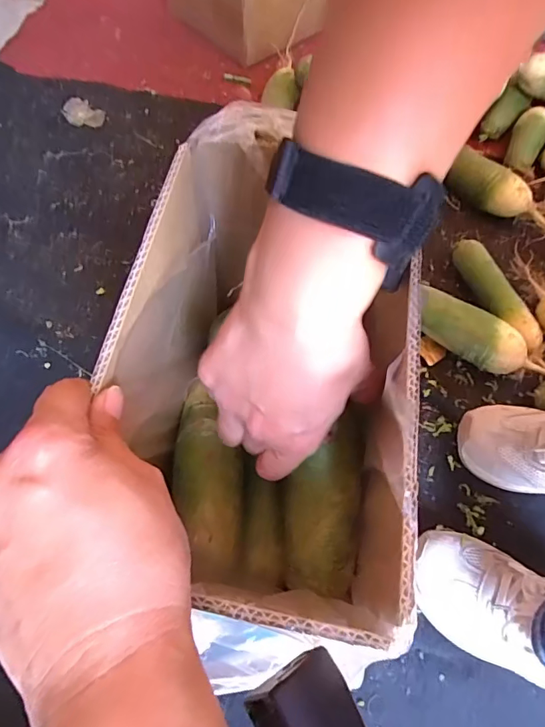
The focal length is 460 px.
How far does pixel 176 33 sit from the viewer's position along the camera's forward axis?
945 millimetres

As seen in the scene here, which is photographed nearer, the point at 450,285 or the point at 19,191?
the point at 450,285

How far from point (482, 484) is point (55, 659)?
53.6 centimetres

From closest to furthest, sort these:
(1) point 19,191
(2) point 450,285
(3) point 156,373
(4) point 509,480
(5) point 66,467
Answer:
1. (5) point 66,467
2. (3) point 156,373
3. (4) point 509,480
4. (2) point 450,285
5. (1) point 19,191

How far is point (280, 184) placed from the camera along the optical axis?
17.9cm

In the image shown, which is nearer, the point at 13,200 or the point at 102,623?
the point at 102,623

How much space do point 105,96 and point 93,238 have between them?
342 millimetres

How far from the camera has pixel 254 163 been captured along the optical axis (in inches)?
11.69

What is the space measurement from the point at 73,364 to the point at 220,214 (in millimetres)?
374

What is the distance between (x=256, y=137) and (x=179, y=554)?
25.1 centimetres

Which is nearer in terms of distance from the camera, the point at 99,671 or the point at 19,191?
the point at 99,671

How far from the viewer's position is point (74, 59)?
93.0cm

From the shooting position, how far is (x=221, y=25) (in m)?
0.90

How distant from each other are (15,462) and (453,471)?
52.5cm

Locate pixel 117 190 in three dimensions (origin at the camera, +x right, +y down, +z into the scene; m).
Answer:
(-0.255, -0.283, 0.755)

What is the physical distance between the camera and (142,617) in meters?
0.14

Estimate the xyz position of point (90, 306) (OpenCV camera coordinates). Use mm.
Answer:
(-262, -82, 661)

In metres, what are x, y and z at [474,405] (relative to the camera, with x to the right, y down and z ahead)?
(0.264, 0.055, 0.601)

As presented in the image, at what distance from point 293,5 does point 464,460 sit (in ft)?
2.68

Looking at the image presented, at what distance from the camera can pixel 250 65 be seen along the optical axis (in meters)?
0.93

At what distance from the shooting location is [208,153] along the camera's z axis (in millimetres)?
301

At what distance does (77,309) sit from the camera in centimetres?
65.9

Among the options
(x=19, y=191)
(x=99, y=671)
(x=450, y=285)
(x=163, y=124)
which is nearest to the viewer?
(x=99, y=671)
